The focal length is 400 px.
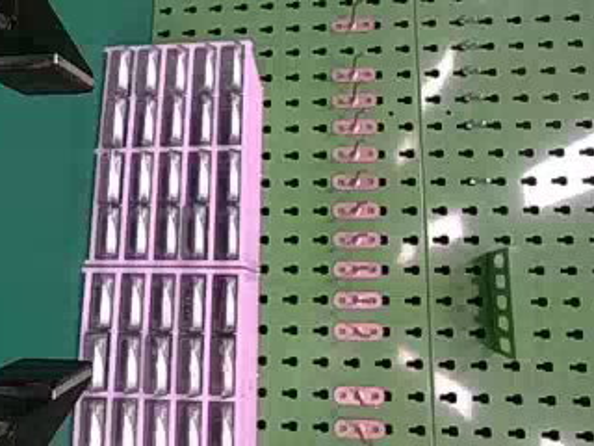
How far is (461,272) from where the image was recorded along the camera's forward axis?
0.660m

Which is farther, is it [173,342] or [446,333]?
[446,333]

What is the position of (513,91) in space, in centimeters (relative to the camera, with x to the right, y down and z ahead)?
(37.5, -22.8, 70.9)

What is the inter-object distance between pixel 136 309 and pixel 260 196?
28.3 centimetres

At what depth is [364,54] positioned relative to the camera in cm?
73.3

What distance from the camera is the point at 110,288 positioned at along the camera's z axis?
52.5 centimetres

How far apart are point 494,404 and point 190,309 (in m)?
0.485

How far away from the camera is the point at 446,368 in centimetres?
65.1

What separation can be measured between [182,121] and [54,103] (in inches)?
6.26

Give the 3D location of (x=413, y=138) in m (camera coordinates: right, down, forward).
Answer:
(0.200, -0.146, 0.703)

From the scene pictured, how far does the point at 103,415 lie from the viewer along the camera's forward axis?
0.497 meters

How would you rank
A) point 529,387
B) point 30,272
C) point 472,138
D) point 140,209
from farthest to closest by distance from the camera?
1. point 472,138
2. point 529,387
3. point 140,209
4. point 30,272

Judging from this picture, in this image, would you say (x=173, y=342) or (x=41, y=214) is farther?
(x=173, y=342)

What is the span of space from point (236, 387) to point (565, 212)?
600mm

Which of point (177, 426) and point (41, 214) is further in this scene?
point (177, 426)

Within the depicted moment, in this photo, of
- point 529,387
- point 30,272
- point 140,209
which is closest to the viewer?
point 30,272

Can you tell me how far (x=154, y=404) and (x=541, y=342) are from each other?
0.580 meters

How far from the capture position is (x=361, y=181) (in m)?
0.694

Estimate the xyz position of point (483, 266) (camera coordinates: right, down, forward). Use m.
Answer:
(0.298, 0.070, 0.652)

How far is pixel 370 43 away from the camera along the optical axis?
736 millimetres

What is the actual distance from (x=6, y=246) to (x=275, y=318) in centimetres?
39.6

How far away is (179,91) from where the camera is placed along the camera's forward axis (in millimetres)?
567

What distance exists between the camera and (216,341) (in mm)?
509
